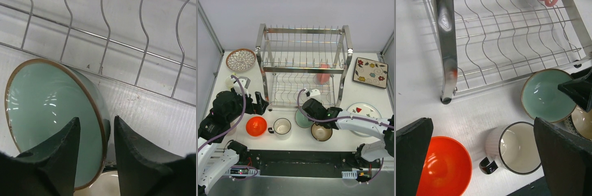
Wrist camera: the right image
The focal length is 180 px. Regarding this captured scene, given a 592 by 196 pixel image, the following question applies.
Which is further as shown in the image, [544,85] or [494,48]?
[494,48]

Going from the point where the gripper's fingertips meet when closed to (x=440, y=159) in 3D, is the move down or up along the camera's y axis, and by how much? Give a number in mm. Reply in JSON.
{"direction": "down", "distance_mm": 98}

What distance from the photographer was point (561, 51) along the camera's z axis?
508 millimetres

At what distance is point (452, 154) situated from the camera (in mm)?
329

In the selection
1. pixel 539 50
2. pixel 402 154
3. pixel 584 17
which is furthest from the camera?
pixel 584 17

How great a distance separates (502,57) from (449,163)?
27.3cm

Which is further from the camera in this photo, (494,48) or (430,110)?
(494,48)

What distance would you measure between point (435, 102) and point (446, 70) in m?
0.155

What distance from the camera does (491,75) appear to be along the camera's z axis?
0.422 meters

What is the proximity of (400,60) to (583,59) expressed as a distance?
0.445 m

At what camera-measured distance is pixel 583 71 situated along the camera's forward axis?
0.353m

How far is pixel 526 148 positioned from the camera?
1.210 ft

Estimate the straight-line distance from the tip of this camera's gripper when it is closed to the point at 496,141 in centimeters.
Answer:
17.8

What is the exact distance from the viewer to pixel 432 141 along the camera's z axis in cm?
30.9

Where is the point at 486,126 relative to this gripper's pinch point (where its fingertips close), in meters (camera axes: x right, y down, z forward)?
(-0.006, 0.044, 0.241)

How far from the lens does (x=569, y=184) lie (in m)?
0.089

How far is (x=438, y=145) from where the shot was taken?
31.9cm

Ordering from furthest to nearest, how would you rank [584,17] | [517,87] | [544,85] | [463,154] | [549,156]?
[584,17] > [517,87] > [544,85] > [463,154] > [549,156]

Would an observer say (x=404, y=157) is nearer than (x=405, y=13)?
Yes

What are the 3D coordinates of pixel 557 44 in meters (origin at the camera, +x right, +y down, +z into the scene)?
(0.178, -0.151, 0.509)

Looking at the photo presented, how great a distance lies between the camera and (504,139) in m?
0.391

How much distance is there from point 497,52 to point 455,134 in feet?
0.736

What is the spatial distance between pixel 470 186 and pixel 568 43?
460mm

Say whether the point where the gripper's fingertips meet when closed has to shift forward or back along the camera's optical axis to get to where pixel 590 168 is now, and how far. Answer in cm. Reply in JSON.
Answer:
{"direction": "back", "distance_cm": 7.7}

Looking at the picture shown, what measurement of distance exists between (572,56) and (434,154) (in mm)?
445

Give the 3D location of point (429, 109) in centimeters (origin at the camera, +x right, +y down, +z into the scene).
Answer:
(-13.5, 2.3, 36.0)

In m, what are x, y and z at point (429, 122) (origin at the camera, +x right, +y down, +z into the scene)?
(-0.053, 0.020, 0.143)
